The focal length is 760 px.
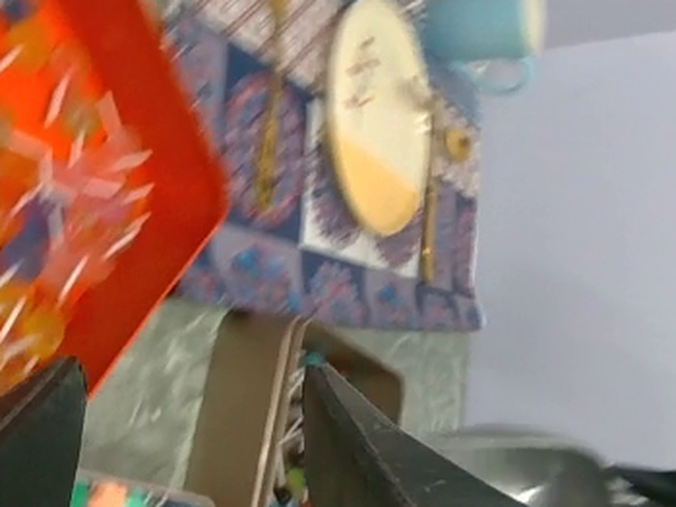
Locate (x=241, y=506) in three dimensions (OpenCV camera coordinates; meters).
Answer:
(-0.056, 0.146, 0.428)

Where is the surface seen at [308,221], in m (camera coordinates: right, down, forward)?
(-0.024, -0.024, 0.589)

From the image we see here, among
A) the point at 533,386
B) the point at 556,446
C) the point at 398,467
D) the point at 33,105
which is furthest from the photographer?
the point at 533,386

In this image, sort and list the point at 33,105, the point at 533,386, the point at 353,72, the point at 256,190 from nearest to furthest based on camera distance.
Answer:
1. the point at 33,105
2. the point at 256,190
3. the point at 353,72
4. the point at 533,386

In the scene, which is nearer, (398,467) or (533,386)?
(398,467)

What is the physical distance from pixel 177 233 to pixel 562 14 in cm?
70.4

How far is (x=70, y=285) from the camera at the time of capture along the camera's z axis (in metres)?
0.353

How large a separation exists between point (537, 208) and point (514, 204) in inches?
1.15

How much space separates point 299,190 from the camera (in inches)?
22.69

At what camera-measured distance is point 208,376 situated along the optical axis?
47.1cm

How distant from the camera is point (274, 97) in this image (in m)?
0.542

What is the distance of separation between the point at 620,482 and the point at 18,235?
367mm

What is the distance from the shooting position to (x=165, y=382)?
0.436 meters

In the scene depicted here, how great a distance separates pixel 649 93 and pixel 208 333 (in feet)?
2.270

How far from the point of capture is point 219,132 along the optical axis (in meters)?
0.483

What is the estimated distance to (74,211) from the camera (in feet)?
1.169

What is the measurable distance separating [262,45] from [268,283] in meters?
0.165

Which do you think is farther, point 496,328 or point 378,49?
point 496,328

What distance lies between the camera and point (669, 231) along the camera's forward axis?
922 mm

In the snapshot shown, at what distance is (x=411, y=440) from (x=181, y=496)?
0.311 metres

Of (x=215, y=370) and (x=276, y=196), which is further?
(x=276, y=196)

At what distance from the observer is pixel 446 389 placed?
886 mm

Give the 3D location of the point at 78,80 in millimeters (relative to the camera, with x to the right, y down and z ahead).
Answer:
(-128, -86, 363)
